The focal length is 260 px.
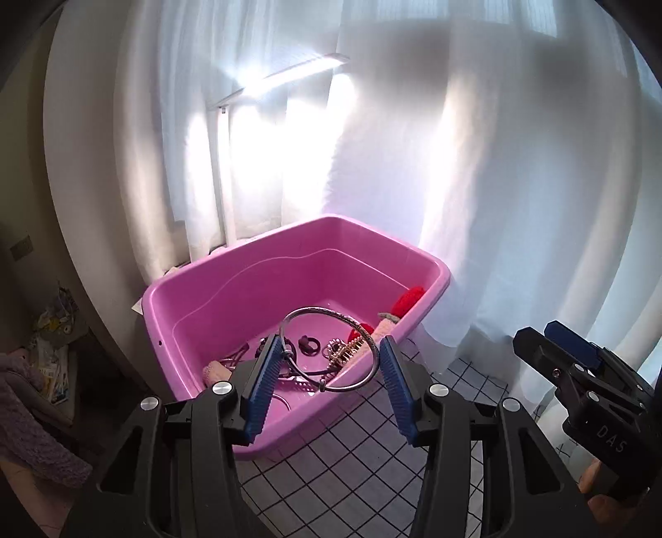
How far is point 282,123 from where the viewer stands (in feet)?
1.803

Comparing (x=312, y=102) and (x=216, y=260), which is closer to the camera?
(x=216, y=260)

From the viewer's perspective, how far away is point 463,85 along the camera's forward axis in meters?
0.207

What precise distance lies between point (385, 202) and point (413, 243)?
0.296 feet

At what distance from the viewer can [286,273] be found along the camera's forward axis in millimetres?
432

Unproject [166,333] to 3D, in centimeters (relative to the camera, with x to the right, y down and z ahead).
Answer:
(-18.9, 6.5, 24.3)

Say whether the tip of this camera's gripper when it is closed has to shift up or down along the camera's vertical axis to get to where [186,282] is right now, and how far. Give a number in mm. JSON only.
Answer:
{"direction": "up", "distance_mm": 27}

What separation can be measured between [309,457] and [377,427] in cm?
10.9

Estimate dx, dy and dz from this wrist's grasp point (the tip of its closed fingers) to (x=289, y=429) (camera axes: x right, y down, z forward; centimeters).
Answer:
(-2.9, 7.1, 2.1)

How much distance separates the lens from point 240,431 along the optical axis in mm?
63

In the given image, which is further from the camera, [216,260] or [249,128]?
[249,128]

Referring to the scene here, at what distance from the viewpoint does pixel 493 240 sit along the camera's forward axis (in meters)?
0.273

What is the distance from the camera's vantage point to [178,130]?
0.408 metres

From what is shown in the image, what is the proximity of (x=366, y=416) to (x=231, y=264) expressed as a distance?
30.0 centimetres

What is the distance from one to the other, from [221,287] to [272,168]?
40.4cm

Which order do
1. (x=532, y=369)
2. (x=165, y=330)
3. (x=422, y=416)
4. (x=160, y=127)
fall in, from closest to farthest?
(x=422, y=416)
(x=165, y=330)
(x=532, y=369)
(x=160, y=127)

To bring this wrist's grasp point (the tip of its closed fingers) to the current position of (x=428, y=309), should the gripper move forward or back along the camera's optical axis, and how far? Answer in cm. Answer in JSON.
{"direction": "forward", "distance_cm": 13.5}

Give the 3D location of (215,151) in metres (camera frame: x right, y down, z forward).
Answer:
(-0.271, -0.296, 0.499)

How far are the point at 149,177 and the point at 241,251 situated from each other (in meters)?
0.353

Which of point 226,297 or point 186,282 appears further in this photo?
point 226,297

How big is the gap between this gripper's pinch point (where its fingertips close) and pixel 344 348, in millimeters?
267

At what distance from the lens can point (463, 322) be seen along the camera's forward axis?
34.0cm

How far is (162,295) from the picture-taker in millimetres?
269

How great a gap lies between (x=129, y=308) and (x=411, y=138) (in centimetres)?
79.4

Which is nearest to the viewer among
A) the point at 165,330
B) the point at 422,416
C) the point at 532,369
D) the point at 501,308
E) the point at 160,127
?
the point at 422,416

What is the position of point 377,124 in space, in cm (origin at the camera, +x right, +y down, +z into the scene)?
(7.6, -25.2, 36.0)

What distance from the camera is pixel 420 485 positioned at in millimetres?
242
